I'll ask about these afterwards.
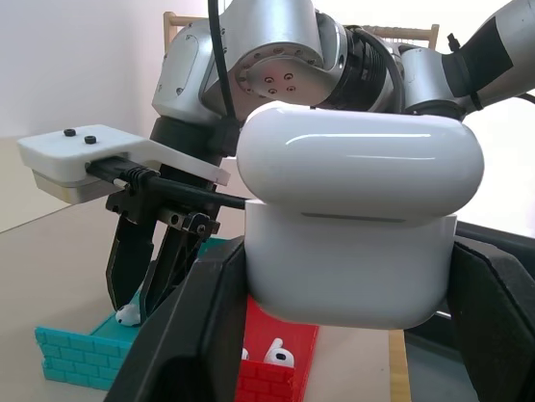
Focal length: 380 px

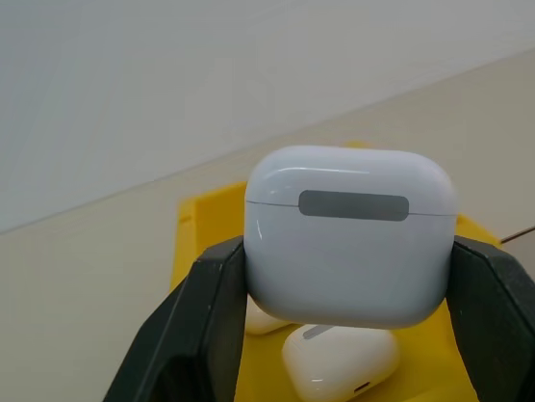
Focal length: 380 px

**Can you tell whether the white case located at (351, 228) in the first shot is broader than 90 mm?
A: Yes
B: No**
B

